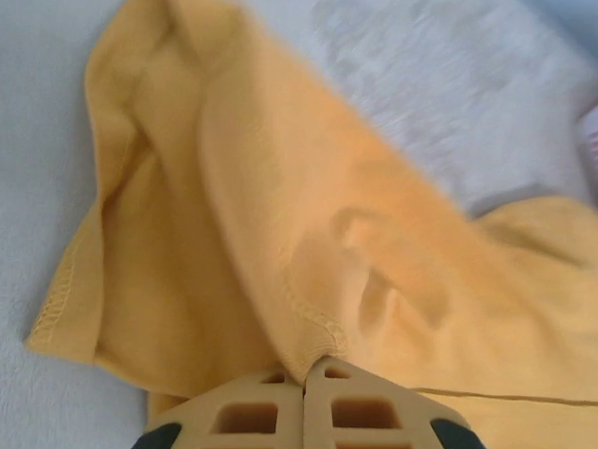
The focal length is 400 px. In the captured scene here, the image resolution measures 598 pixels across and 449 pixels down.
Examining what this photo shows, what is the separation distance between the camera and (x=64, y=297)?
5.82 inches

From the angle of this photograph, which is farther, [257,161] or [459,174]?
[459,174]

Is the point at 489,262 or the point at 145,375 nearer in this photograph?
the point at 145,375

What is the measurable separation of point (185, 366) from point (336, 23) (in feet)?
0.731

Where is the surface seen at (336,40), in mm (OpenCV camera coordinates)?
(24, -118, 257)

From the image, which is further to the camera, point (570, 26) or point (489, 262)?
point (570, 26)

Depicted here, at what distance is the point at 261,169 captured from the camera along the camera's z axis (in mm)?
131

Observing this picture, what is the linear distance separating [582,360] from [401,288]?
17.1cm

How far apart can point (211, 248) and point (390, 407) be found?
10.0cm

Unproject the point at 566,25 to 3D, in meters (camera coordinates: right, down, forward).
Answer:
(0.400, -0.297, 0.595)

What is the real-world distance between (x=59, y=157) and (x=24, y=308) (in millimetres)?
59

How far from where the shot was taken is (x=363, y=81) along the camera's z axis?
267mm

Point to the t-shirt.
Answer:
[281,229]

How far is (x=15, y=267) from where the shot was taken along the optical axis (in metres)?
0.145

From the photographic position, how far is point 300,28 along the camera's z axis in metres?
0.240

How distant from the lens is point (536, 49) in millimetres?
440

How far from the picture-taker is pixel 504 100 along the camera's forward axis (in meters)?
0.382

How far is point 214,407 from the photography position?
0.069 m
